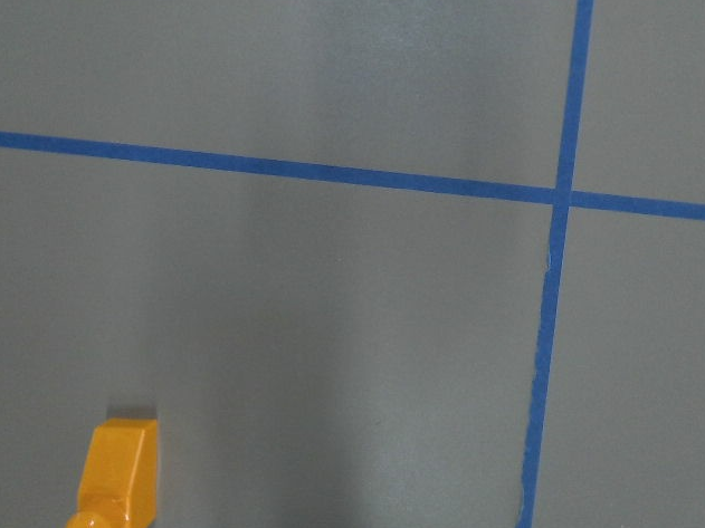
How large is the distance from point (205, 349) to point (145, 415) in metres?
0.057

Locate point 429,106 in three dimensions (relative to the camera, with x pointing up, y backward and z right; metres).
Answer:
(0.098, -0.322, 0.048)

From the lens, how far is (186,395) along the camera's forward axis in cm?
32.9

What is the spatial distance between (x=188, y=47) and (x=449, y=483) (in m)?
0.321

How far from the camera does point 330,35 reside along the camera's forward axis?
32.3 centimetres

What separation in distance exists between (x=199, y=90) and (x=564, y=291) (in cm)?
26.2

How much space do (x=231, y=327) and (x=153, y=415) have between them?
76mm

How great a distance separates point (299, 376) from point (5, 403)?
0.191m

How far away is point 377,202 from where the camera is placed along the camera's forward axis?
12.75 inches

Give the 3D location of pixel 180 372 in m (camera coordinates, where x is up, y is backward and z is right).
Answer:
(-0.069, -0.329, -0.109)

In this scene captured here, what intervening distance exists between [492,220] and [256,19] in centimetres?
19.5

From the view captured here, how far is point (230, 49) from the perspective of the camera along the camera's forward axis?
0.326 metres

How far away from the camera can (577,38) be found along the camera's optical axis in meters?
0.318

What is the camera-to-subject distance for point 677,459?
12.61 inches

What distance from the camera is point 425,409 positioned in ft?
1.065

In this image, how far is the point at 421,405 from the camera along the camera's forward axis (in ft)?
1.065

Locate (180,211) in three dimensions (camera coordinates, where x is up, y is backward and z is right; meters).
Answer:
(0.033, -0.328, -0.109)

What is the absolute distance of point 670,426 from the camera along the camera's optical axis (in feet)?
1.050
